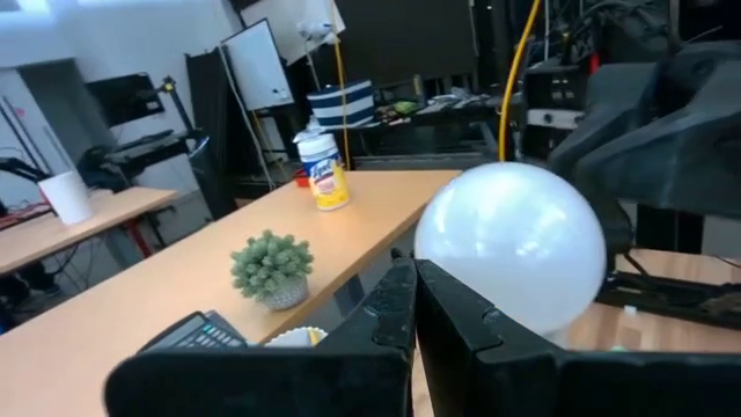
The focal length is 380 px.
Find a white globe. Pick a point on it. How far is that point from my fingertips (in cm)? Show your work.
Where the fingertips would meet: pixel (408, 277), depth ~ 11.0 cm
White globe: pixel (511, 231), depth ~ 10.8 cm
Forward = object depth - fingertip depth = 10.8 - 11.0 = -0.2 cm
Right of the fingertips ~ 2.9 cm
Down from the fingertips ~ -1.4 cm
Total distance = sqrt(forward**2 + right**2 + down**2) = sqrt((-0.2)**2 + 2.9**2 + (-1.4)**2) = 3.2 cm
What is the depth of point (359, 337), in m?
0.06
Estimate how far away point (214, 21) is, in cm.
417.4
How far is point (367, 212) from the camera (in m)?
1.06
